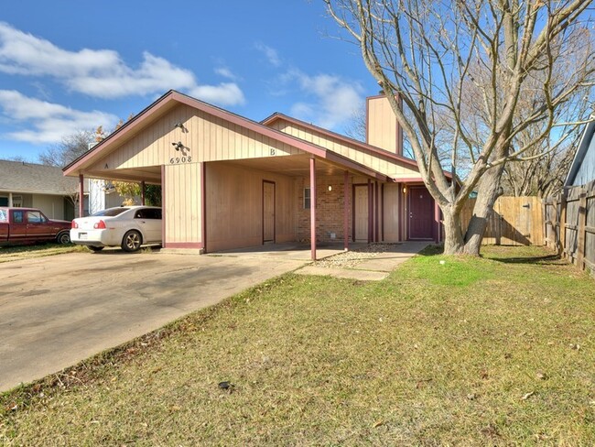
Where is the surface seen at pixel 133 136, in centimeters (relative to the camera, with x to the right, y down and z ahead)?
(-514, -273, 1220)

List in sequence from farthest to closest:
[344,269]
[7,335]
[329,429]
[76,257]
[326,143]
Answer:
[326,143] > [76,257] > [344,269] > [7,335] > [329,429]

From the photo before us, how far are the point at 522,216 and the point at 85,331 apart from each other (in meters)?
15.5

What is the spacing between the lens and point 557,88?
50.9 ft

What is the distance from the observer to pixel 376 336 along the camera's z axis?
4289 millimetres

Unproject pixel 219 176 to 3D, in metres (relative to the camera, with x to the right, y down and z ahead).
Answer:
(-2.40, -1.45, 11.95)

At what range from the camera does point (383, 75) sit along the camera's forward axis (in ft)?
30.0

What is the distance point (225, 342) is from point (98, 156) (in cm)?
1061

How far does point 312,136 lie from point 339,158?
16.5 ft

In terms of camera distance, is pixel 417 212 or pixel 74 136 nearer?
pixel 417 212

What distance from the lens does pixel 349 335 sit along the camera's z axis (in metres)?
4.33

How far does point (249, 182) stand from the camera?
13.4m

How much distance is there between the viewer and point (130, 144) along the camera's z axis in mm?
12328

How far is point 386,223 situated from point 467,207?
3384 mm

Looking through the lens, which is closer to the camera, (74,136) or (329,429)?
(329,429)

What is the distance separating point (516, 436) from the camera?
2436 mm

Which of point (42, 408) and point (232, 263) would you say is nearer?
point (42, 408)

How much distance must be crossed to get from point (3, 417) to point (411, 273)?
6.58m

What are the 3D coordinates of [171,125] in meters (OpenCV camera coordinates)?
(-3.77, -2.92, 11.67)

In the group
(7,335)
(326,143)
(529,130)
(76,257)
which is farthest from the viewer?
(529,130)

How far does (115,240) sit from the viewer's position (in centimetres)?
1154

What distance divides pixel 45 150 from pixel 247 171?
143 feet

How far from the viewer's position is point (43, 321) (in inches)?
192
